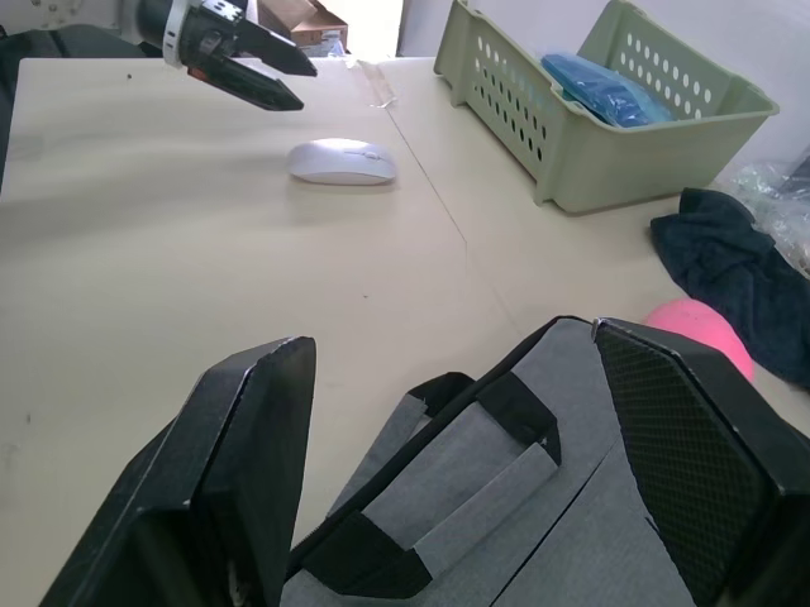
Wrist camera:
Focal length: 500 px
If you measured the mouse with a tape, what would you get along its longest side, in inches?

Probably 4 inches.

which of the mouse and the grey fabric at 473,448 does the camera see from farther away

The mouse, it's more distant.

